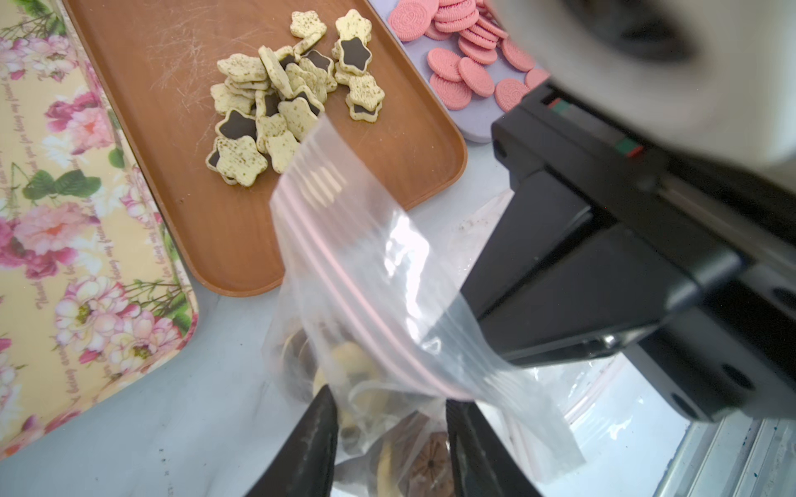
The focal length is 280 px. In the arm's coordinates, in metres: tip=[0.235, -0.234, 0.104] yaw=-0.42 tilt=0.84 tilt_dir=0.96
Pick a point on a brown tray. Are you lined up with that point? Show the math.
Brown tray: pixel (156, 45)
Spot straight below the gripper: (364, 377)
Offset right in the picture ≈ -0.171 m
Offset up in the picture ≈ 0.224 m
Picture right, in the arm's axes = (cos(yaw), sin(yaw)) = (cos(-0.42), sin(-0.42)) = (0.913, -0.408)
Picture up, in the arm's axes = (-sin(yaw), cos(yaw)) = (0.408, 0.913)
Move = offset right × picture right + offset up × picture up = -0.171 × (0.913, -0.408) + 0.224 × (0.408, 0.913) = (-0.065, 0.274) m
Goal = tip + move = (0.235, -0.234) + (-0.065, 0.274) = (0.170, 0.040) m
Distance to move = √((-0.065)² + 0.274²) = 0.282 m
Lined up (within 0.02 m)? 0.282 ≥ 0.02, so no
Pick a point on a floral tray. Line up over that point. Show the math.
Floral tray: pixel (100, 311)
Spot straight below the gripper: (364, 377)
Offset right in the picture ≈ -0.152 m
Offset up in the picture ≈ 0.035 m
Picture right, in the arm's axes = (cos(yaw), sin(yaw)) = (cos(-0.42), sin(-0.42)) = (0.913, -0.408)
Picture up, in the arm's axes = (-sin(yaw), cos(yaw)) = (0.408, 0.913)
Move = offset right × picture right + offset up × picture up = -0.152 × (0.913, -0.408) + 0.035 × (0.408, 0.913) = (-0.124, 0.094) m
Goal = tip + move = (0.235, -0.234) + (-0.124, 0.094) = (0.111, -0.140) m
Distance to move = √((-0.124)² + 0.094²) = 0.156 m
Lined up before moving (within 0.02 m)? 0.156 ≥ 0.02, so no
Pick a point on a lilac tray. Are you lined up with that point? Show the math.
Lilac tray: pixel (474, 119)
Spot straight below the gripper: (364, 377)
Offset right in the picture ≈ 0.095 m
Offset up in the picture ≈ 0.207 m
Picture right, in the arm's axes = (cos(yaw), sin(yaw)) = (cos(-0.42), sin(-0.42)) = (0.913, -0.408)
Picture up, in the arm's axes = (-sin(yaw), cos(yaw)) = (0.408, 0.913)
Move = offset right × picture right + offset up × picture up = 0.095 × (0.913, -0.408) + 0.207 × (0.408, 0.913) = (0.171, 0.150) m
Goal = tip + move = (0.235, -0.234) + (0.171, 0.150) = (0.406, -0.084) m
Distance to move = √(0.171² + 0.150²) = 0.227 m
Lined up (within 0.02 m)? 0.227 ≥ 0.02, so no
